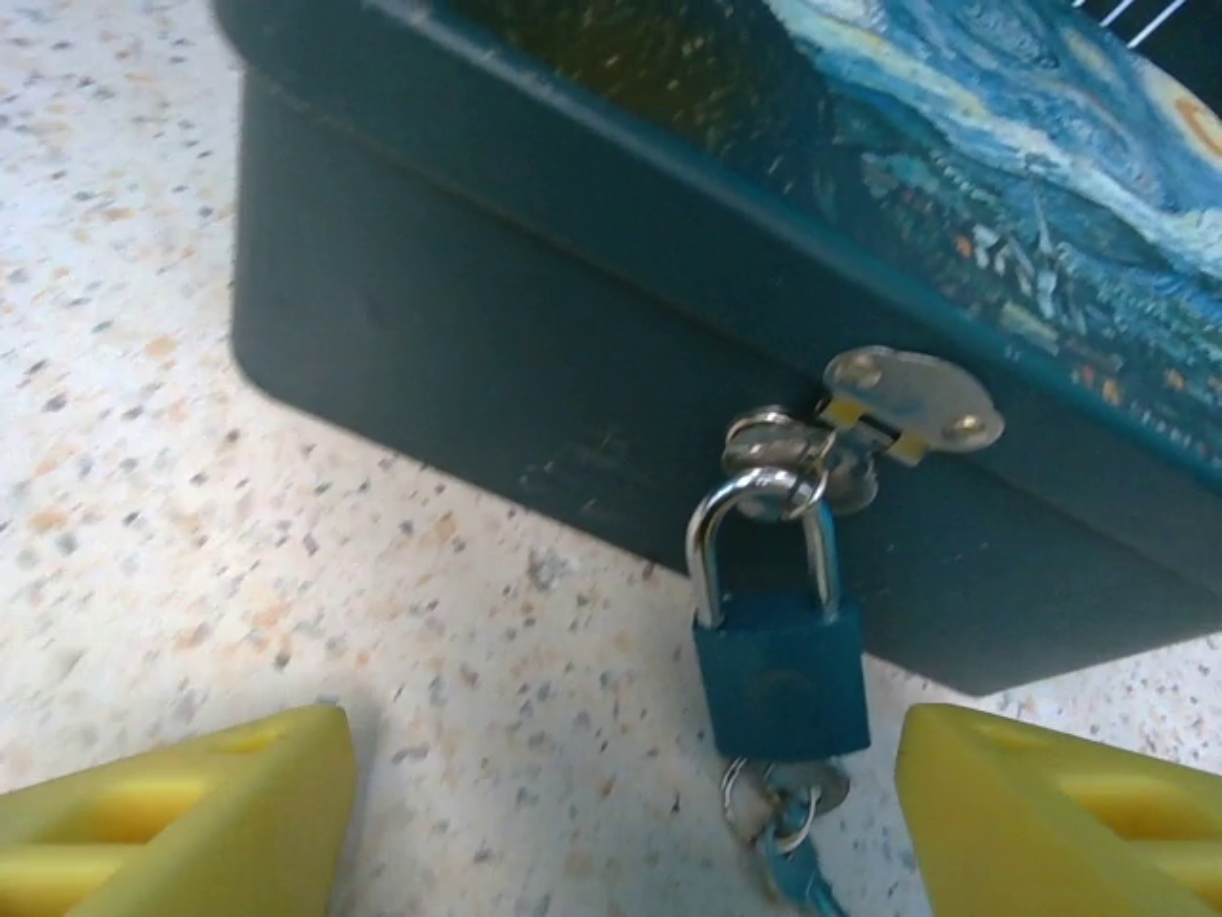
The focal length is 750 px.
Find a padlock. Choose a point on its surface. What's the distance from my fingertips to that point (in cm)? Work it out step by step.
Where the fingertips would meet: pixel (624, 744), depth ≈ 9.3 cm
Padlock: pixel (778, 654), depth ≈ 10.9 cm
Forward = object depth − fingertip depth = 10.9 − 9.3 = 1.6 cm
Right of the fingertips ≈ 2.3 cm
Down from the fingertips ≈ -0.7 cm
Straight-line distance = √(forward² + right² + down²) = √(1.6² + 2.3² + (-0.7)²) = 2.9 cm
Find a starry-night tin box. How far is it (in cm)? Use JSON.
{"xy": [554, 234], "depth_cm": 7.9}
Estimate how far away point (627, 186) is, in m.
0.073
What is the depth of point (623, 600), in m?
0.132
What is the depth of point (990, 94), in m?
0.113
